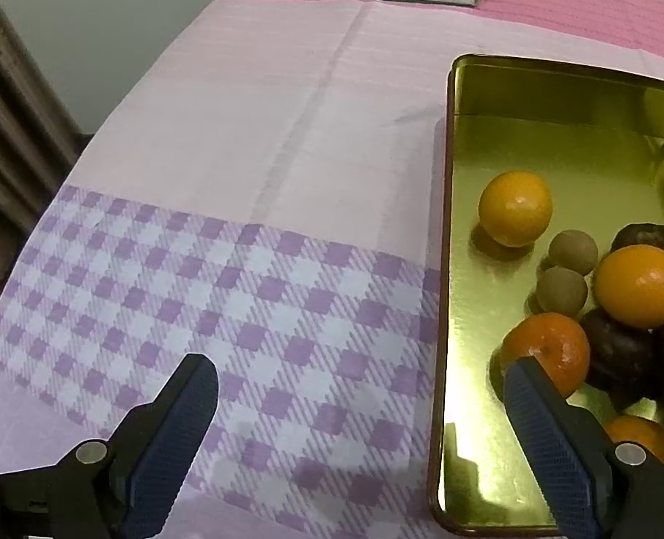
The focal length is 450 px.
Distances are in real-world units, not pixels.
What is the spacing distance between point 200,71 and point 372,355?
0.255 metres

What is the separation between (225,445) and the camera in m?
0.187

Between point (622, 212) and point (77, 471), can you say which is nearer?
point (77, 471)

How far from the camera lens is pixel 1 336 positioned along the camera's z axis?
0.745 feet

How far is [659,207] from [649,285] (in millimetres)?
99

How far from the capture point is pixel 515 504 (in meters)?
0.158

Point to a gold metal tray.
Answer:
(450, 330)

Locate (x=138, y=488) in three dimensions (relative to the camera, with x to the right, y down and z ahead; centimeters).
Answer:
(-3.5, 4.0, 6.9)

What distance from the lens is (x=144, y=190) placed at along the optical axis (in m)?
0.263

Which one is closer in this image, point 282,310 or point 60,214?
point 282,310

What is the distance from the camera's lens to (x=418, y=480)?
170 millimetres

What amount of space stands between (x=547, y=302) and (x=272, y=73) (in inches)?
9.40

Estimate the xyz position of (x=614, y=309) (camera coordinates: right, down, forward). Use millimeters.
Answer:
(114, 18, 157)

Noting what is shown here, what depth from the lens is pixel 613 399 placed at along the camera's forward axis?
0.558ft

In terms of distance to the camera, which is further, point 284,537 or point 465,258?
point 465,258

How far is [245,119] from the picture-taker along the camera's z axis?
0.917ft

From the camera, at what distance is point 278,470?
179 millimetres

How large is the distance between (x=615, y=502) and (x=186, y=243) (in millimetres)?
228
